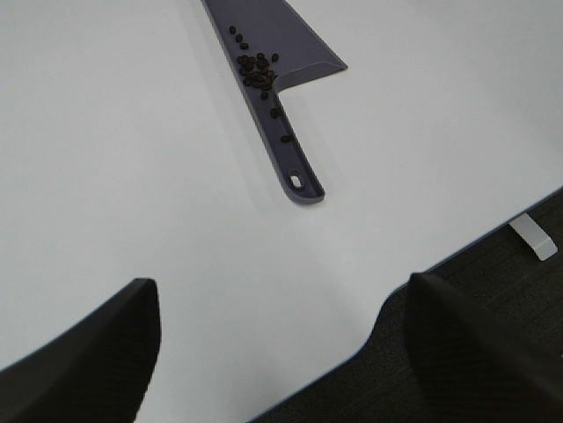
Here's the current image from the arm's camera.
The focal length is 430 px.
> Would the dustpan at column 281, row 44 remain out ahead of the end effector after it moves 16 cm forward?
Yes.
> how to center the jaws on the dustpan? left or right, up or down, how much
Right 0.8 cm, up 5.5 cm.
